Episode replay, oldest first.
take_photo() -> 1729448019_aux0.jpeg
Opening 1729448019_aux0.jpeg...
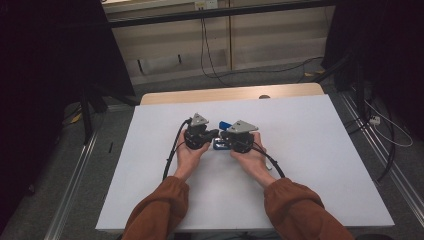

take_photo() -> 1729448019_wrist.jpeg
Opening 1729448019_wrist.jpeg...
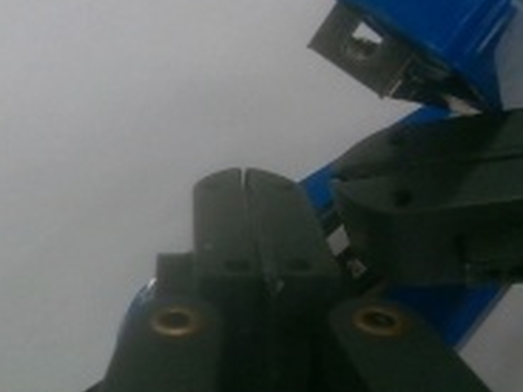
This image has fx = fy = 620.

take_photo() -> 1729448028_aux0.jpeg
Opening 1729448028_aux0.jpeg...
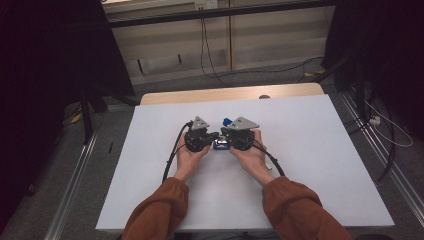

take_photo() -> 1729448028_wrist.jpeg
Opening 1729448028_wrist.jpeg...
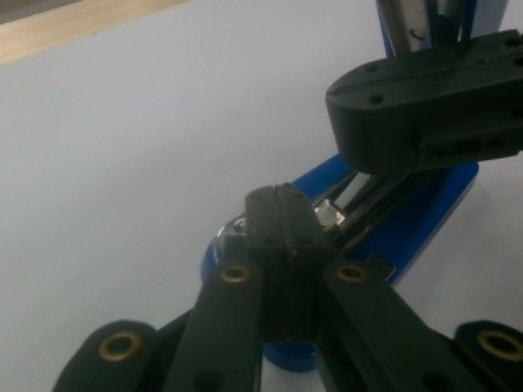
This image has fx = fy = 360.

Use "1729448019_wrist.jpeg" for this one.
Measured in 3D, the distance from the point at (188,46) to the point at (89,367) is 0.116 meters.
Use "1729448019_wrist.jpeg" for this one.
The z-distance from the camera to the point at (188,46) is 0.208 meters.
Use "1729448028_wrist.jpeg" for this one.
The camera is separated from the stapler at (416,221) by 0.146 meters.
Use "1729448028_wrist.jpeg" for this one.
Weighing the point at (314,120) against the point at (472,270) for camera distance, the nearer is the point at (472,270).
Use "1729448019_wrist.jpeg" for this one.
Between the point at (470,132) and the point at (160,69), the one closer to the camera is the point at (470,132).
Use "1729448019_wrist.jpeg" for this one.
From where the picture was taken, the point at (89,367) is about 0.137 meters away.
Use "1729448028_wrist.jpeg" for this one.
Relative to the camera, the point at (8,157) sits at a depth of 0.162 meters.
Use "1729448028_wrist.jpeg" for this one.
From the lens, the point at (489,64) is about 0.074 meters away.
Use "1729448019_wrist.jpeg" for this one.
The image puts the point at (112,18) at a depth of 0.212 meters.
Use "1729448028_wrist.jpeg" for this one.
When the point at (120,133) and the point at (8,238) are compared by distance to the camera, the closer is the point at (8,238).
